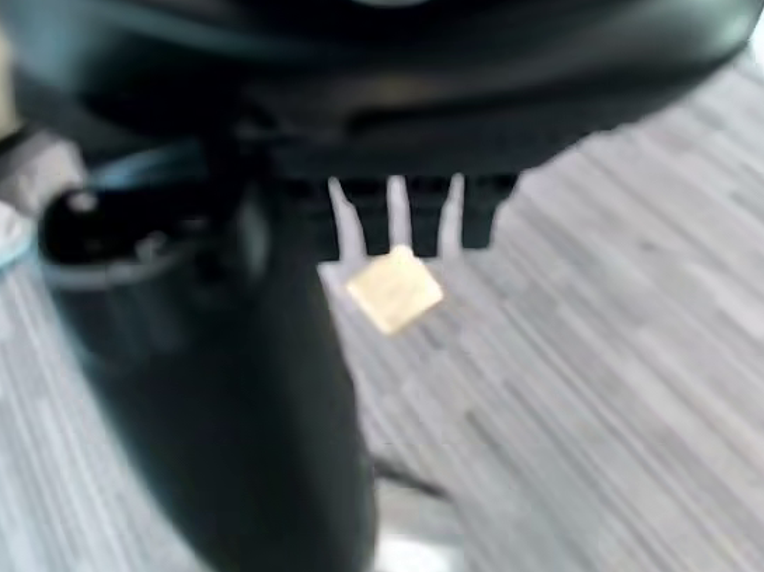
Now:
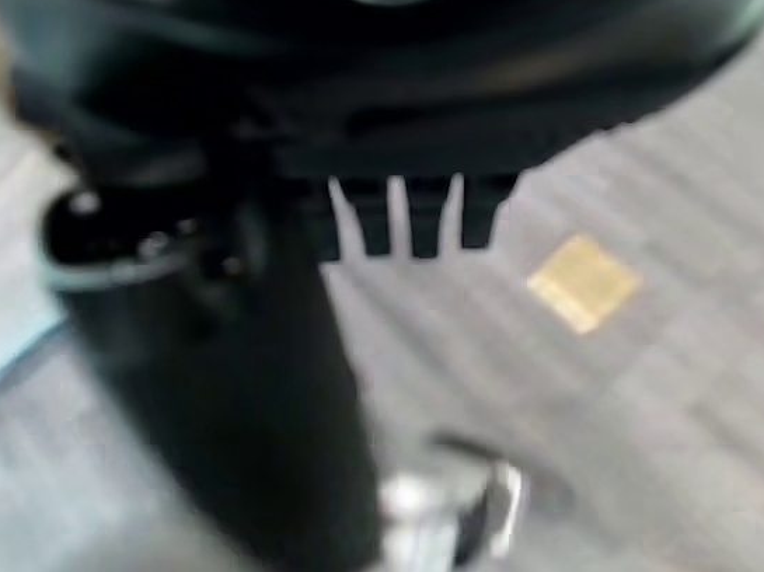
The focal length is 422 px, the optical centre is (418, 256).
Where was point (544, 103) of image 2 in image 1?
on the gripper
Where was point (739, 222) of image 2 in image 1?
[553, 245]
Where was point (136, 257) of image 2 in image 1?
on the gripper
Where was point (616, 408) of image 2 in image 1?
[409, 412]
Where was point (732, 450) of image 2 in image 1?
[502, 458]
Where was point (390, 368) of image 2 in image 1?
hidden
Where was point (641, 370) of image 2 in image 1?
[438, 378]
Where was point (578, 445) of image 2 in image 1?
[369, 444]
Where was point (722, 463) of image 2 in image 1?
[491, 469]
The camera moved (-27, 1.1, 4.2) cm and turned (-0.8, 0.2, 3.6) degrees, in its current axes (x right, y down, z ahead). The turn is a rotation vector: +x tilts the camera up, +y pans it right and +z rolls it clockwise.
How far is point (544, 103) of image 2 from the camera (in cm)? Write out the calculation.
Match in image 1: it moves with the camera, so can't triangulate
Depth by eye ≈ 5.8 cm
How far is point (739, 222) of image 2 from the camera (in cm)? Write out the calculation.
Match in image 1: (553, 245)
Lens distortion: small
Corrected for the turn = (553, 245) rotated by (0.8, -0.2, -3.6) degrees = (550, 231)
Disparity in x = 550 - 739 = -189 px
Pixels from centre = 550 - 418 = 132 px
Depth = (focal length × move right - pixels from centre × move ahead) / disparity = (422 × (-27) - 132 × 4.2) / (-189) = (-11394 - 554.4) / (-189) = -11948.4 / (-189) = 63.2 cm
